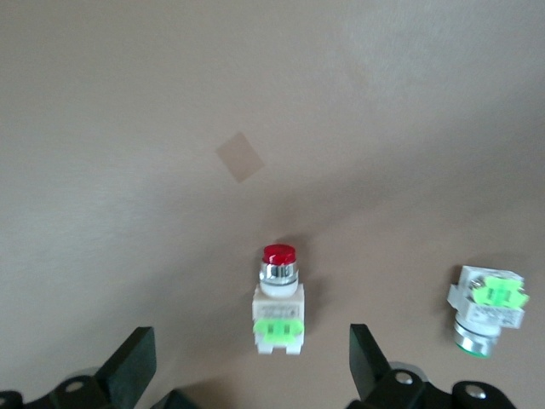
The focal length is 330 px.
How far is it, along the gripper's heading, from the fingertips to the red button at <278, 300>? Close to 3 inches.
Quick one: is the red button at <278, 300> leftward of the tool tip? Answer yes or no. No
